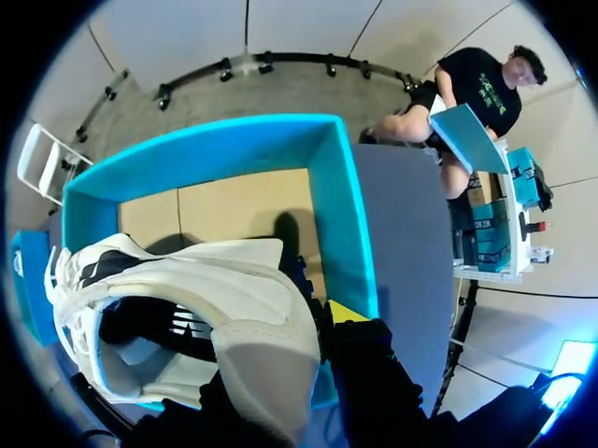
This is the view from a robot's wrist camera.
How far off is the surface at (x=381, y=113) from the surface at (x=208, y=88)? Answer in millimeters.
My estimate is 1350 mm.

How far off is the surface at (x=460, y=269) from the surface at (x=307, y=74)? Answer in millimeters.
My estimate is 1833 mm.

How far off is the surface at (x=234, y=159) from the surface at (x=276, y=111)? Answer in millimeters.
My estimate is 1148 mm.

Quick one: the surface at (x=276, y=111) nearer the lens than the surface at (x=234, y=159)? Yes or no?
No

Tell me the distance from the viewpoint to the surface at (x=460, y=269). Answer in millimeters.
It's roughly 1058 mm from the lens.

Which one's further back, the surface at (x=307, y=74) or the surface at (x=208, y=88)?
The surface at (x=307, y=74) is further away.

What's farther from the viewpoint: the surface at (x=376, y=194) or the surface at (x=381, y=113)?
The surface at (x=381, y=113) is more distant.

